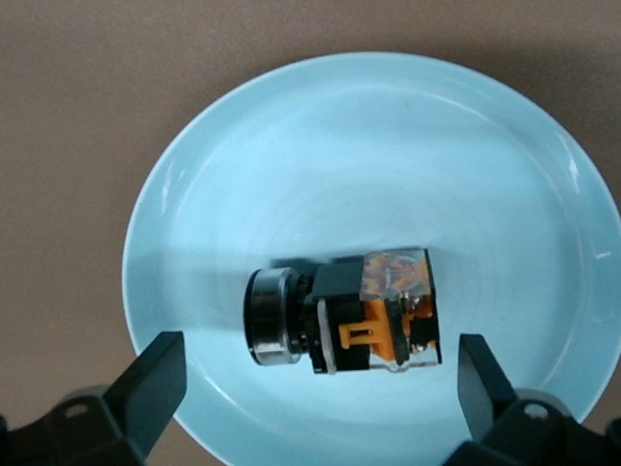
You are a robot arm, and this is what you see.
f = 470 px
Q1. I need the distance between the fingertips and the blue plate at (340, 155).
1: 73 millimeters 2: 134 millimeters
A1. 1

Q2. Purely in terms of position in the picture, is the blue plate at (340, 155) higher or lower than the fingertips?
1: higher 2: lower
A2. 1

